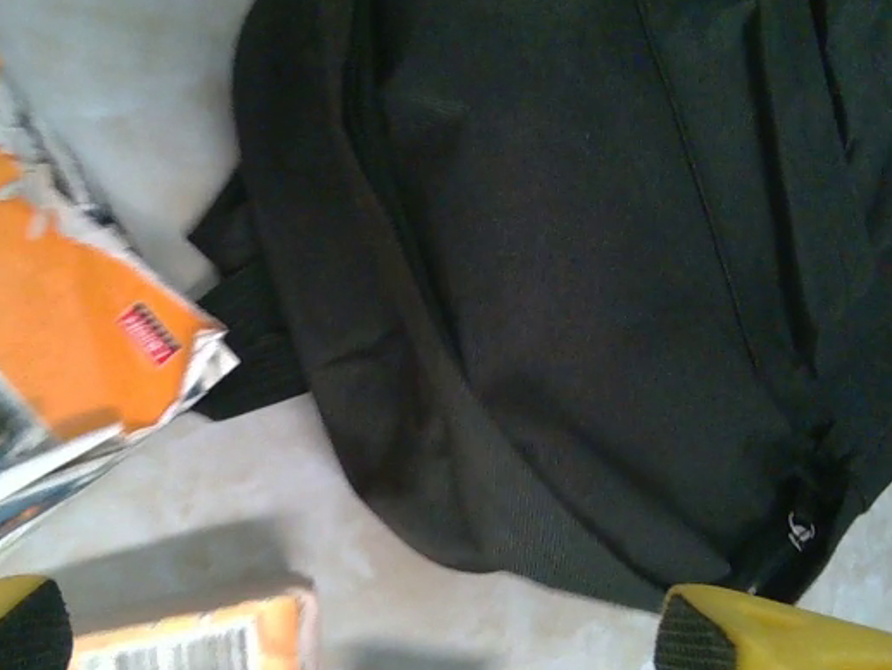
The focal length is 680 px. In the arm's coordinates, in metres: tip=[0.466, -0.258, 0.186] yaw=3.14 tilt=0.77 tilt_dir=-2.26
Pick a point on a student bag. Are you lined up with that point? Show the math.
Student bag: at (558, 258)
Spot straight below the gripper: (113, 510)
Gap right in the image ~ 0.102 m
Gap up in the image ~ 0.078 m
Image right, in the arm's axes = (cos(yaw), sin(yaw)) = (cos(3.14), sin(3.14)) = (-1.000, 0.002)
Image up, in the arm's axes = (-sin(yaw), cos(yaw)) = (-0.002, -1.000)
Move = gap right * image right + gap up * image up = 0.102 * (-1.000, 0.002) + 0.078 * (-0.002, -1.000) = (-0.102, -0.078) m
Target = tip + move = (0.466, -0.258) + (-0.102, -0.078) = (0.364, -0.336) m
Distance to move = sqrt((-0.102)**2 + (-0.078)**2) = 0.128 m
Lined up (within 0.02 m)? 0.128 >= 0.02, so no
